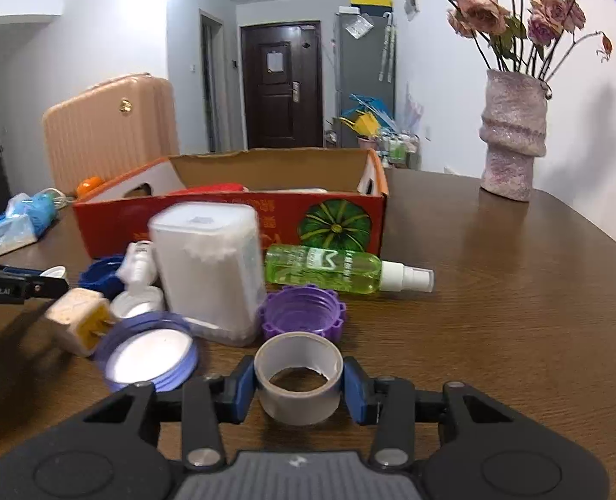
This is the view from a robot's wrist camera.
### What depth would a depth sensor at the camera report for the purple cap at <302, 311> (millimetres)?
197

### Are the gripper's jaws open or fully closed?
The jaws are open, with a round ring-shaped item between them.

### Report the depth value at the surface at <299, 341>. Answer in millimetres.
147

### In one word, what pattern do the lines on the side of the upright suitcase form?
Stripes

### How much more distant from the viewpoint is the surface at <57, 124> than the surface at <102, 322> (millimetres)?
304

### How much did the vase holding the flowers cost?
The photo can't tell us what the vase cost.

### Which one's nearer, the surface at <353, 179> or the green spray bottle at <332, 268>?
green spray bottle at <332, 268>

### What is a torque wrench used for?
It is used to tighten nuts and bolts to a specific torque.

